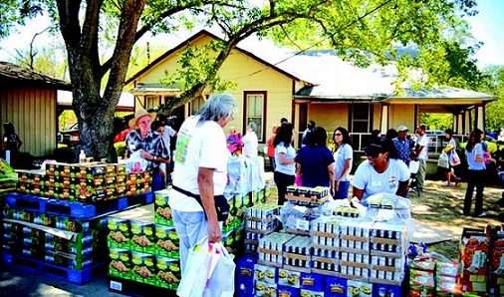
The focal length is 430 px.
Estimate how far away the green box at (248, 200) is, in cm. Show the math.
Edges: (249, 192), (248, 207)
Real size ≈ 17.9 cm
Apparent size = √((249 - 248)² + (207 - 192)²) = 15 px
Distance from the camera = focal length · real size / apparent size = 430 · 17.9 / 15 = 513.1 cm
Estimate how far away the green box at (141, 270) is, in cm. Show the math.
Edges: (143, 253), (143, 282)
Real size ≈ 33.3 cm
Apparent size = 282 - 253 = 29 px
Distance from the camera = focal length · real size / apparent size = 430 · 33.3 / 29 = 493.8 cm
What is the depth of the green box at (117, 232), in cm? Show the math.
Edges: (119, 218), (119, 247)
Real size ≈ 34.4 cm
Apparent size = 247 - 218 = 29 px
Distance from the camera = focal length · real size / apparent size = 430 · 34.4 / 29 = 510.1 cm
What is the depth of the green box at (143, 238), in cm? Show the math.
Edges: (143, 222), (143, 252)
Real size ≈ 33.9 cm
Apparent size = 252 - 222 = 30 px
Distance from the camera = focal length · real size / apparent size = 430 · 33.9 / 30 = 485.9 cm
